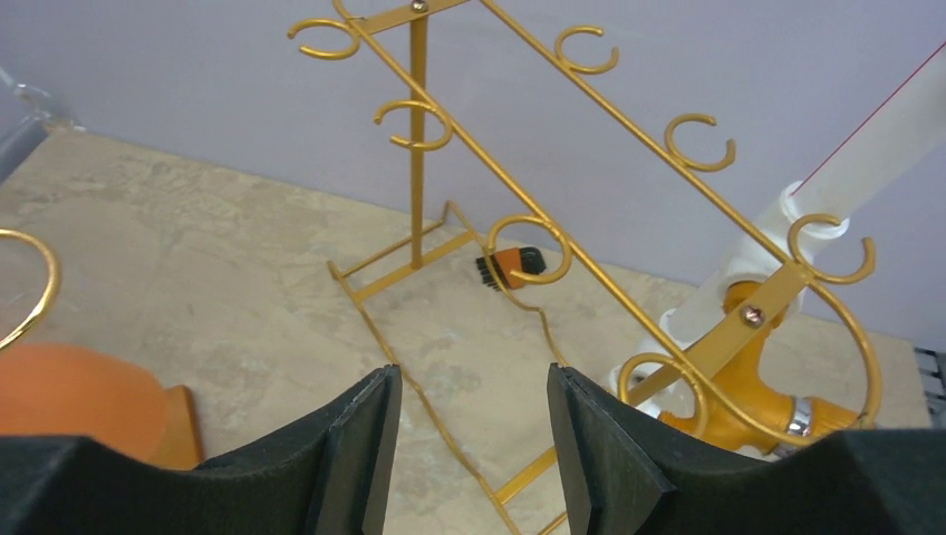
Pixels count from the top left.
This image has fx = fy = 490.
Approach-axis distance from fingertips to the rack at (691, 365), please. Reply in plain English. For the fingertips to be even with the rack at (691, 365), the arm must advance 0.033 m.
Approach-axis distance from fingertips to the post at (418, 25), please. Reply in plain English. For the fingertips to be even with the post at (418, 25), the arm must advance 0.209 m.
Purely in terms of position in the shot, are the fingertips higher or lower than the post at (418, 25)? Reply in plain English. The fingertips are lower in the shot.
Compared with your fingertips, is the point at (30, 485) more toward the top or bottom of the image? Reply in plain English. The point at (30, 485) is closer to the bottom edge than the fingertips.
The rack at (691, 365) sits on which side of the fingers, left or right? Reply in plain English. The rack at (691, 365) lies to the gripper's right.
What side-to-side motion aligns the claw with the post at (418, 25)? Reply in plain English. The arm's lateral step to align the jaws with the post at (418, 25) is 0.030 m left.
